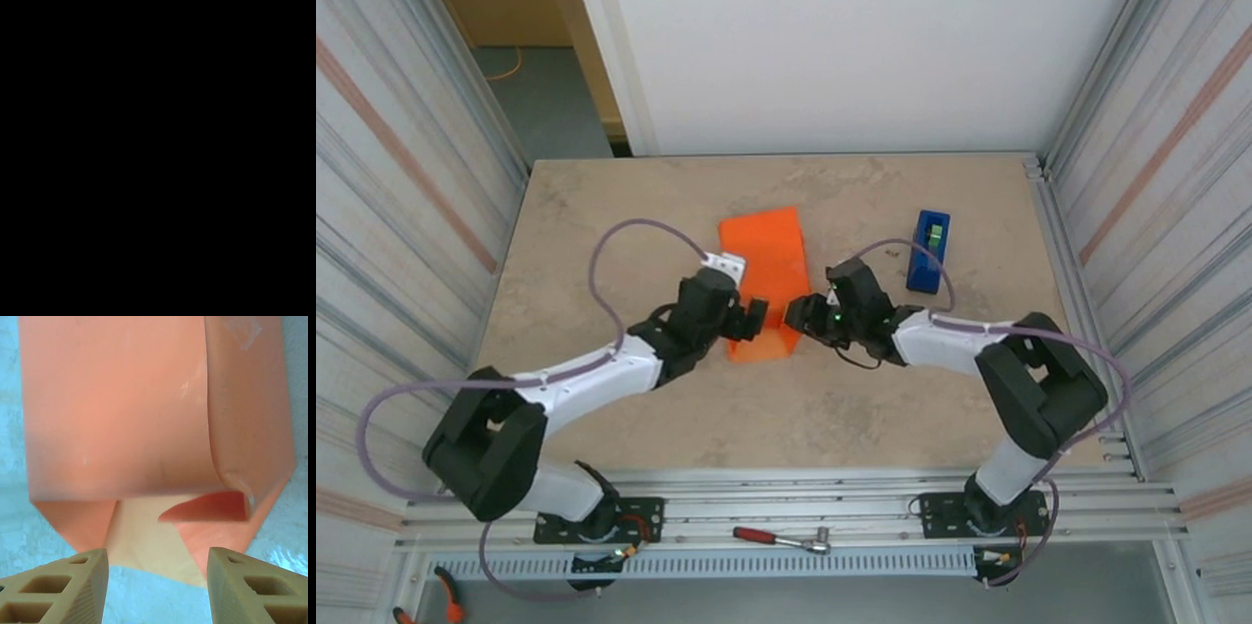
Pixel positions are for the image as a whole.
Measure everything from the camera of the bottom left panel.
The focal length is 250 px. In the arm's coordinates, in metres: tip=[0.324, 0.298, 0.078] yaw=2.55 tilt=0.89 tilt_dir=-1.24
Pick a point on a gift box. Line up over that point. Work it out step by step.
Gift box: at (139, 534)
Going straight down, the gripper lands at: (236, 533)
Offset right in the picture ≈ -0.084 m
Offset up in the picture ≈ -0.015 m
Picture right, in the arm's axes = (cos(yaw), sin(yaw)) = (cos(2.55), sin(2.55)) = (-0.830, 0.558)
Picture up, in the arm's axes = (-sin(yaw), cos(yaw)) = (-0.558, -0.830)
Move = offset right × picture right + offset up × picture up = -0.084 × (-0.830, 0.558) + (-0.015) × (-0.558, -0.830) = (0.078, -0.034) m
New position = tip + move = (0.324, 0.298) + (0.078, -0.034) = (0.402, 0.264) m
Length of the move = √(0.078² + (-0.034)²) = 0.085 m
Lined up before the move (within 0.02 m)? 0.085 ≥ 0.02, so no
